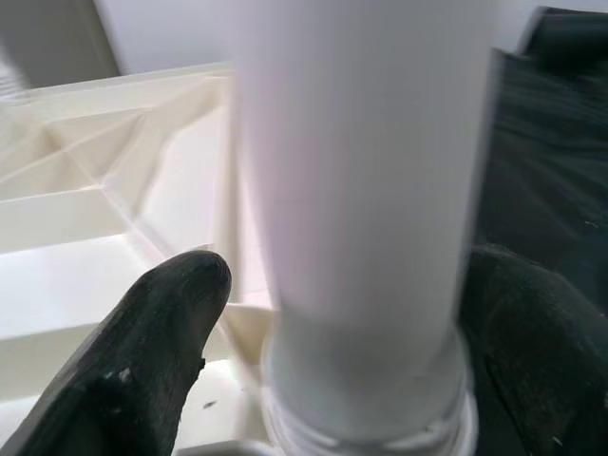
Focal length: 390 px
Q: Is pixel (x=326, y=406) in excess of 33 millimetres from the lens?
Options: Yes | No
A: Yes
Q: If I'm looking through this camera, how far away is pixel (x=336, y=311)?
Options: 65 millimetres | 98 millimetres | 148 millimetres | 223 millimetres
A: 65 millimetres
Q: I'd like the distance from the camera to pixel (x=173, y=295).
Options: 35 millimetres | 72 millimetres
A: 72 millimetres
Q: What's the distance between pixel (x=326, y=406) and pixel (x=337, y=295)?
Options: 30 millimetres | 45 millimetres
A: 30 millimetres
Q: distance camera pixel (x=337, y=295)
Options: 63 millimetres | 226 millimetres | 120 millimetres
A: 63 millimetres
Q: Given 150 millimetres, is pixel (x=443, y=247) nearer the camera than that?
Options: Yes | No
A: Yes
